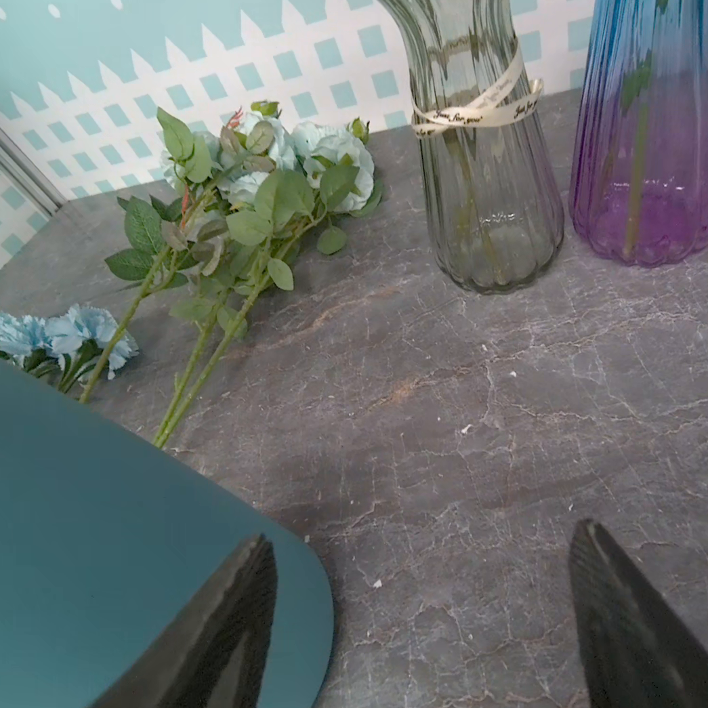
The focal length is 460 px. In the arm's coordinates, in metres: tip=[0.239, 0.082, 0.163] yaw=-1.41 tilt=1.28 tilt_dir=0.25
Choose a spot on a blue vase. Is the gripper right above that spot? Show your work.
Blue vase: pixel (657, 112)
Going straight down, the gripper lands at: (519, 699)
Offset right in the image ≈ 0.132 m
Offset up in the image ≈ 0.234 m
Image right, in the arm's axes = (cos(yaw), sin(yaw)) = (cos(-1.41), sin(-1.41)) = (0.160, -0.987)
Image up, in the arm's axes = (-sin(yaw), cos(yaw)) = (0.987, 0.160)
Move = offset right × image right + offset up × image up = 0.132 × (0.160, -0.987) + 0.234 × (0.987, 0.160) = (0.252, -0.093) m
New position = tip + move = (0.239, 0.082) + (0.252, -0.093) = (0.491, -0.011) m
Length of the move = √(0.252² + (-0.093)²) = 0.269 m
Lined up (within 0.02 m)? 0.269 ≥ 0.02, so no
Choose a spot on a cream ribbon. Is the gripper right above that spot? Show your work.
Cream ribbon: pixel (481, 112)
Going straight down, the gripper lands at: (519, 699)
Offset right in the image ≈ 0.033 m (as if seen from straight overhead; perspective puts the point's pixel left of the landing spot)
Offset up in the image ≈ 0.231 m
Image right, in the arm's axes = (cos(yaw), sin(yaw)) = (cos(-1.41), sin(-1.41)) = (0.160, -0.987)
Image up, in the arm's axes = (-sin(yaw), cos(yaw)) = (0.987, 0.160)
Move = offset right × image right + offset up × image up = 0.033 × (0.160, -0.987) + 0.231 × (0.987, 0.160) = (0.233, 0.004) m
New position = tip + move = (0.239, 0.082) + (0.233, 0.004) = (0.472, 0.086) m
Length of the move = √(0.233² + 0.004²) = 0.233 m
Lined up (within 0.02 m)? 0.233 ≥ 0.02, so no
